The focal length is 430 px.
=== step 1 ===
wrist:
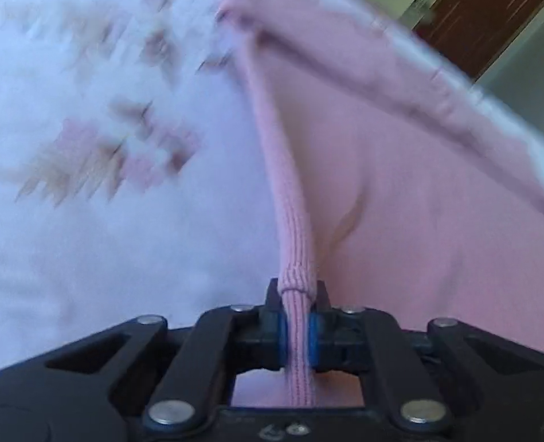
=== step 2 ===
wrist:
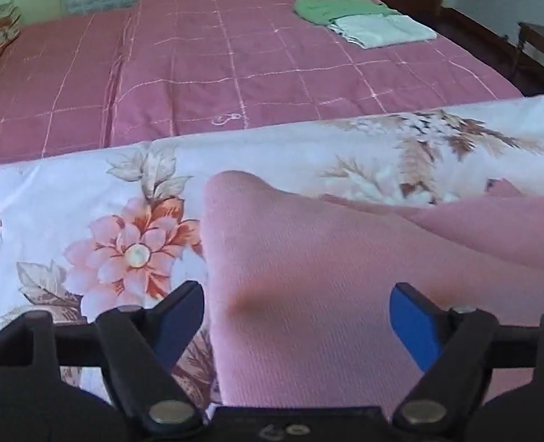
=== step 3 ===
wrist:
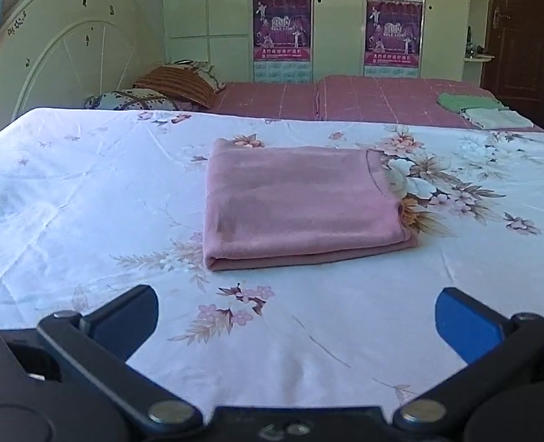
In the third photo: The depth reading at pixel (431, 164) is 27.1 inches.
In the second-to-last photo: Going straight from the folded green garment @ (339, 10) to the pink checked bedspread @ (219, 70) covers 21.4 inches.
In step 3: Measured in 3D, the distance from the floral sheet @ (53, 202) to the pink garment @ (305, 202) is 14.8 inches.
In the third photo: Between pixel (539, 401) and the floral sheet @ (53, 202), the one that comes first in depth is pixel (539, 401).
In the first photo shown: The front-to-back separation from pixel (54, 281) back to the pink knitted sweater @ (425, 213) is 6.0 inches.
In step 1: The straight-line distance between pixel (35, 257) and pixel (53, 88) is 3.7 inches.
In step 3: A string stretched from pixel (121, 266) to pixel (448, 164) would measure 21.4 inches.
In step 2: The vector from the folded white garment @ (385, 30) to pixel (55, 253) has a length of 46.0 inches.
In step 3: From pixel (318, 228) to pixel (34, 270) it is 13.7 inches.
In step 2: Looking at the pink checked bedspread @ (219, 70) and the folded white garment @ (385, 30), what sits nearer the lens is the pink checked bedspread.
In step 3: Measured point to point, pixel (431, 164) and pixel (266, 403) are 20.5 inches apart.
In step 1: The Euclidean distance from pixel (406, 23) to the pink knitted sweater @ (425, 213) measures 121.9 inches.
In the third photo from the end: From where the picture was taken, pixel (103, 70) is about 8.2 inches away.
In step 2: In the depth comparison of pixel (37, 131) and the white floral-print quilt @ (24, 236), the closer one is the white floral-print quilt @ (24, 236).
